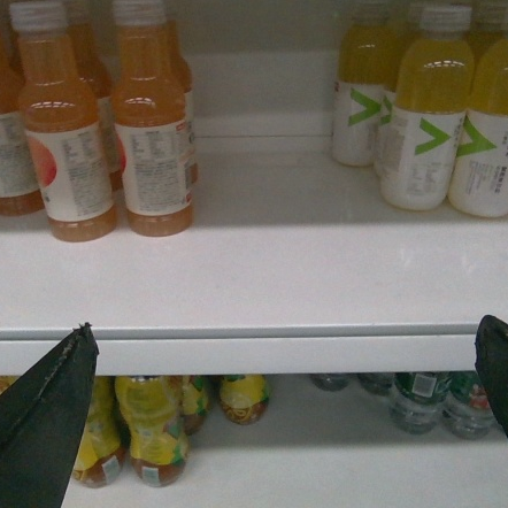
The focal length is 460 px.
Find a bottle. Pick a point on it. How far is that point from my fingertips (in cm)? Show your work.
Where the fingertips would meet: pixel (281, 349), depth ≈ 10.0 cm
Bottle: pixel (59, 106), depth ≈ 36.6 cm
Ahead = object depth − fingertip depth = 36.6 − 10.0 = 26.6 cm
Right of the fingertips ≈ -15.4 cm
Down from the fingertips ≈ -13.4 cm
Distance = √(ahead² + right² + down²) = √(26.6² + (-15.4)² + (-13.4)²) = 33.5 cm
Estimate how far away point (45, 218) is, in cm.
46.0
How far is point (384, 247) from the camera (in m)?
0.409
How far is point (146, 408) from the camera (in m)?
0.448
